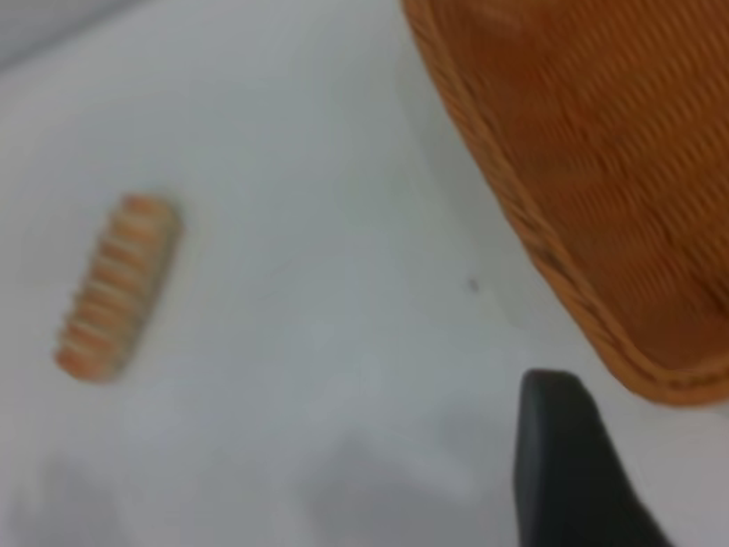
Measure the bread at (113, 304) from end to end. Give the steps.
Actual size ≈ 14.4 cm
Opposite edges: (82, 381), (158, 194)
Apparent size = √((158 − 82)² + (381 − 194)²) = 202 px
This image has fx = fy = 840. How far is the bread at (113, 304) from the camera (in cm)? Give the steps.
Depth = focal length × actual size / apparent size = 840 × 14.4 / 202 = 59.9 cm
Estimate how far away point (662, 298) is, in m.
0.40
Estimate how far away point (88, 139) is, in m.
0.78
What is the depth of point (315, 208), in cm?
57.7
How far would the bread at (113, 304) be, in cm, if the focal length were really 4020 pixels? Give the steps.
Depth = focal length × actual size / apparent size = 4020 × 14.4 / 202 = 286.6 cm
